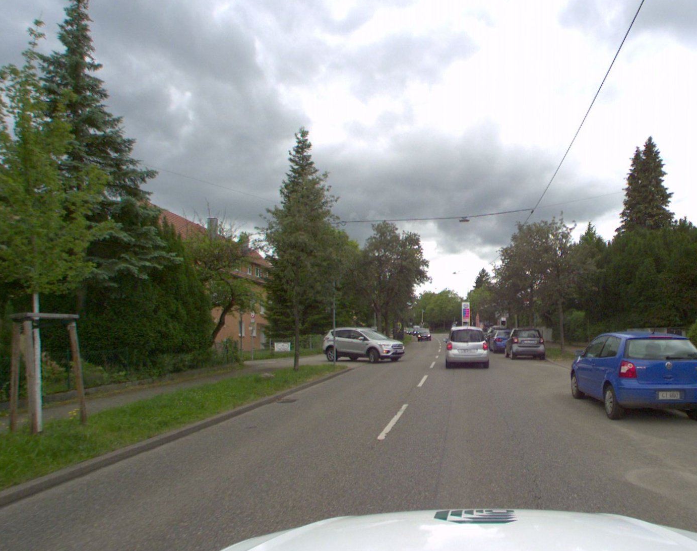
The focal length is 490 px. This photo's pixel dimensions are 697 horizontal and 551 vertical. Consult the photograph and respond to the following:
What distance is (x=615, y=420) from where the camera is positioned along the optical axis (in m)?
6.93

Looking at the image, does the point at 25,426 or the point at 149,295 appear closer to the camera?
the point at 25,426

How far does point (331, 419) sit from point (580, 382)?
5.03 m

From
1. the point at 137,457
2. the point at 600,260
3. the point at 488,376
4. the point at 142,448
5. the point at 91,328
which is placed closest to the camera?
the point at 137,457

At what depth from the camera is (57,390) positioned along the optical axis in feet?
41.1

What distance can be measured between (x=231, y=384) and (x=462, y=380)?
19.4ft

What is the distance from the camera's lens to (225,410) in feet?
33.1

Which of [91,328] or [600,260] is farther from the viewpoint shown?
[600,260]

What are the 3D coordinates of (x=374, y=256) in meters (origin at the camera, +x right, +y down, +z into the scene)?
(2.52, -1.58, 42.28)

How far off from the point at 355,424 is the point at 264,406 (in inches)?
142

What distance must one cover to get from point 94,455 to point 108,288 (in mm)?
9292

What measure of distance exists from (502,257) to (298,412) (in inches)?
1017

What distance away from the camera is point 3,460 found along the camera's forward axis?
6.48 metres

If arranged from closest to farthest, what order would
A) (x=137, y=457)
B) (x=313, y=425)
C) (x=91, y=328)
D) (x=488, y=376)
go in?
1. (x=137, y=457)
2. (x=313, y=425)
3. (x=488, y=376)
4. (x=91, y=328)

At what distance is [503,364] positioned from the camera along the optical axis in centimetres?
1867

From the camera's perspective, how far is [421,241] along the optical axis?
42628 mm

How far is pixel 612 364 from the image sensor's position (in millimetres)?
7319

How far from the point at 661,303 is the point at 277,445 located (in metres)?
19.6

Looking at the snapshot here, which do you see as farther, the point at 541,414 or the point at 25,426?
the point at 25,426

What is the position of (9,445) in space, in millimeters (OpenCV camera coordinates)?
(-4019, 2110, 7047)

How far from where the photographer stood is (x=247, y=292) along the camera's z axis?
21.7 metres

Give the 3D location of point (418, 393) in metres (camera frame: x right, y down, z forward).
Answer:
(1.61, 2.66, 10.92)

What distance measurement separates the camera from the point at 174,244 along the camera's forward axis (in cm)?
1671
